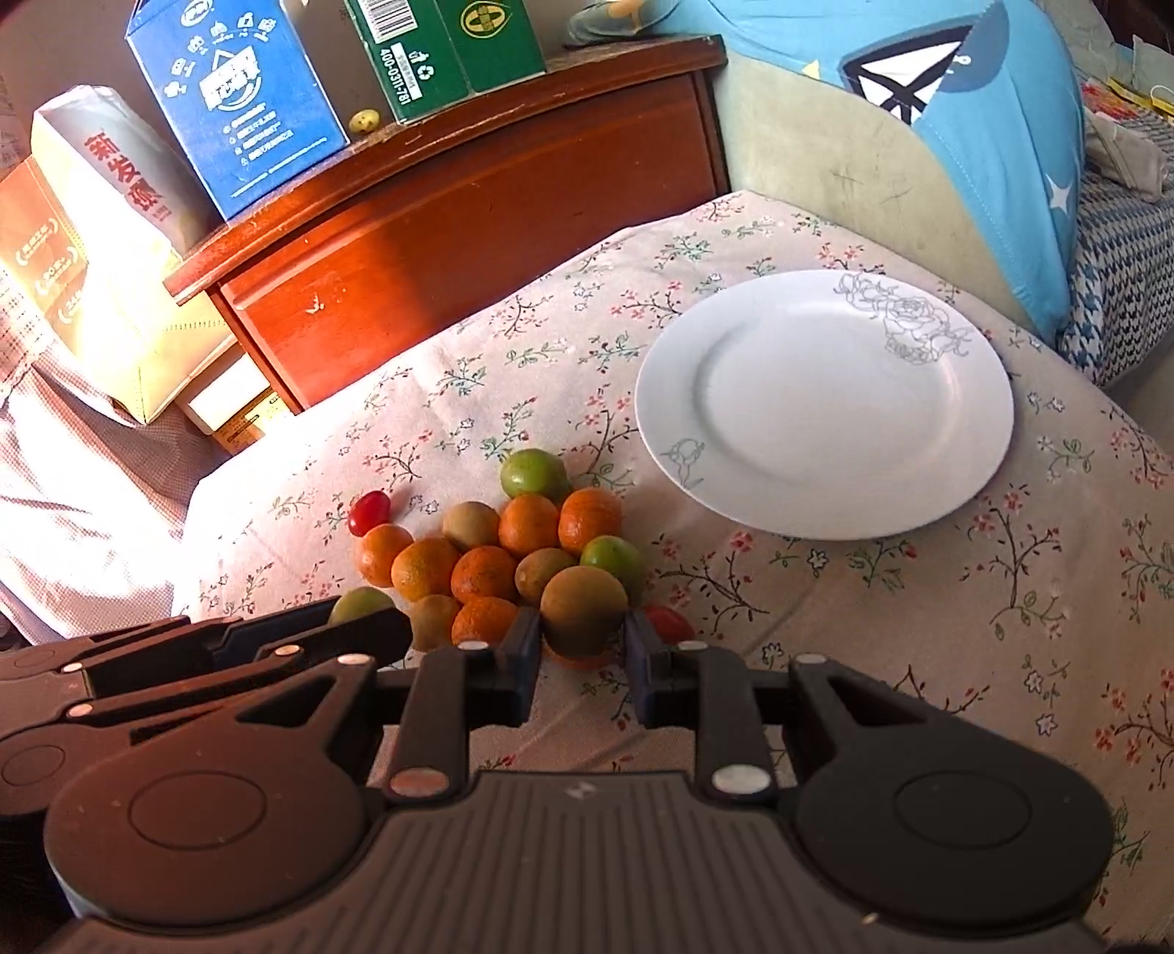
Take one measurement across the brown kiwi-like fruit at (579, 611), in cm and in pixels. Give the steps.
Physical size ≈ 2.5 cm
Endpoints: (557, 652), (603, 570)
Size in pixels = sqrt((603 - 557)^2 + (652 - 570)^2) = 94 px
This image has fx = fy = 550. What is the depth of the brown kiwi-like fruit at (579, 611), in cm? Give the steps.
Depth = focal length * physical size / size in pixels = 550 * 2.5 / 94 = 14.6 cm
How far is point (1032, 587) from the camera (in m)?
0.166
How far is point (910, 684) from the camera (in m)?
0.168
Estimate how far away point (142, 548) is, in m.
0.465
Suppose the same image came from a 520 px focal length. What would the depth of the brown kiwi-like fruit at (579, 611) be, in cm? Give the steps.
Depth = focal length * physical size / size in pixels = 520 * 2.5 / 94 = 13.8 cm
